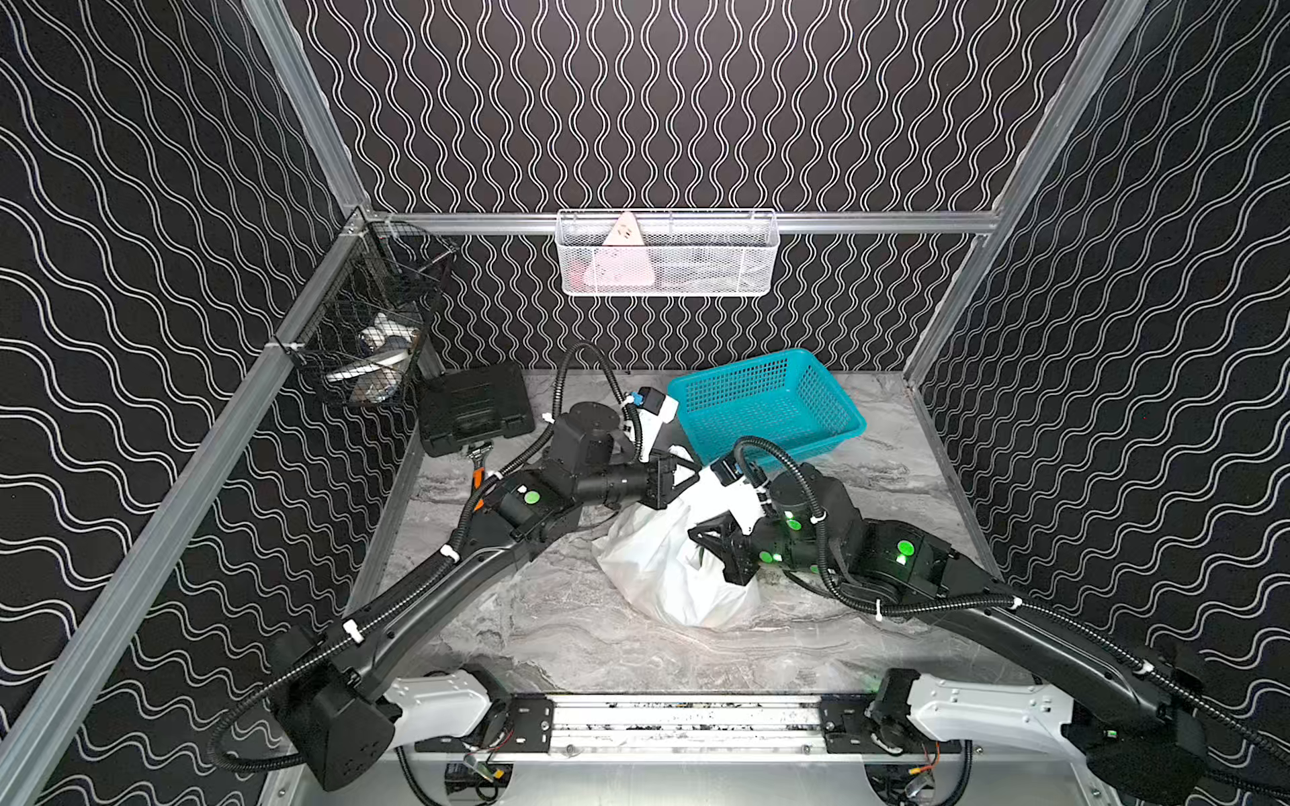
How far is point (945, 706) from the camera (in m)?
0.600
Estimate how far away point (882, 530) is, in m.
0.504
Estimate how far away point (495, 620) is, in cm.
86.4
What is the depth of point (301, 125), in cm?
80.3
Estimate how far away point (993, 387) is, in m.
0.976
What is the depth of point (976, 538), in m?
1.014
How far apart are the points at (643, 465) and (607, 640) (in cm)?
39.1
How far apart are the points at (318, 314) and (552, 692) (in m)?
0.695
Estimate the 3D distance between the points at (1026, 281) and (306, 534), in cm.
130.7
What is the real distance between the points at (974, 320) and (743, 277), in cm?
53.4
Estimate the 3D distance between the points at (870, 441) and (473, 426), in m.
0.872
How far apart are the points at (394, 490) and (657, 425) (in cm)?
73.6
